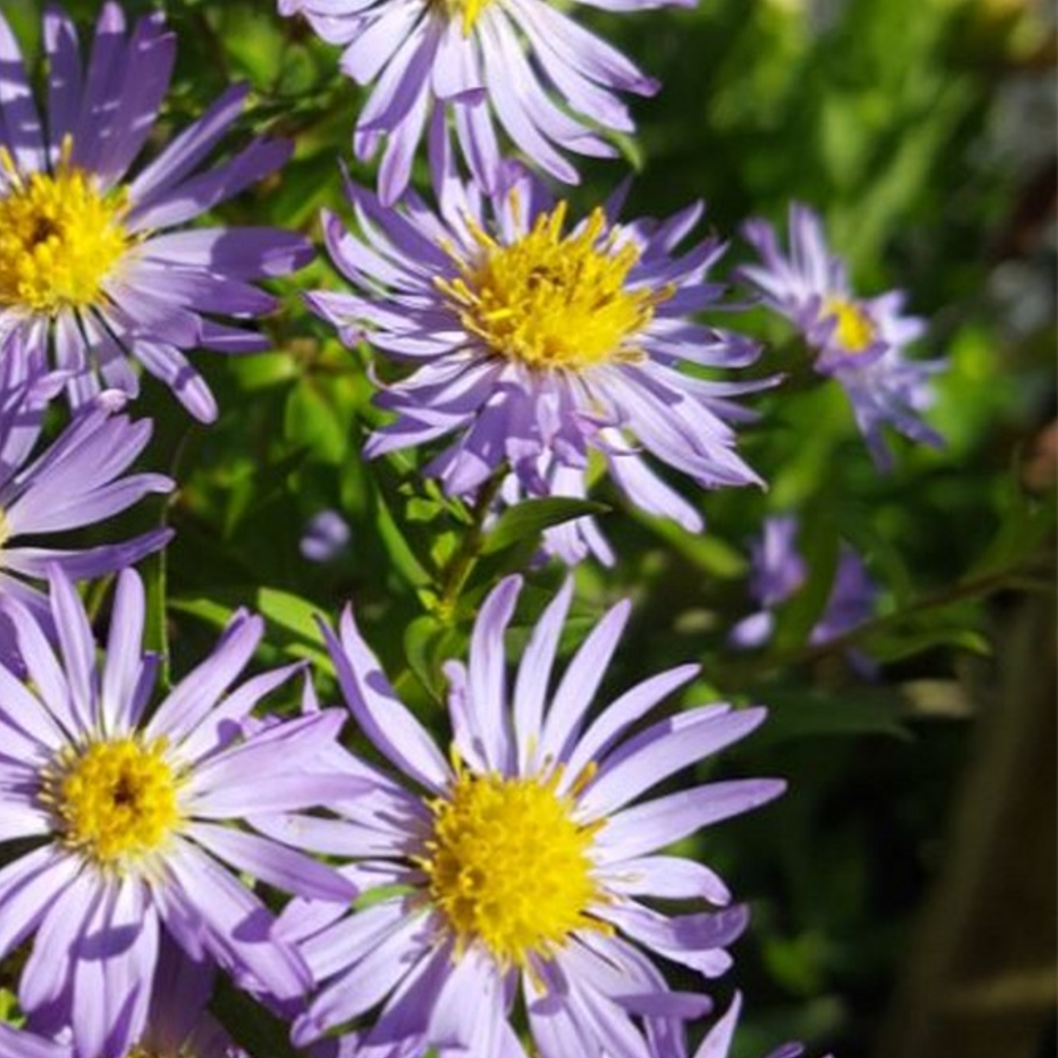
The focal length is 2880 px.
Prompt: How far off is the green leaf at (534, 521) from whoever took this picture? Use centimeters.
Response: Around 16 cm.

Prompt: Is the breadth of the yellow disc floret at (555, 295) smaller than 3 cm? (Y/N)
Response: Y

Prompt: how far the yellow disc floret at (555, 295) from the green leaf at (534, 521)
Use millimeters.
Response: Estimated: 13 mm.

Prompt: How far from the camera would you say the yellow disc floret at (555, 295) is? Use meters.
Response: Around 0.16 m.

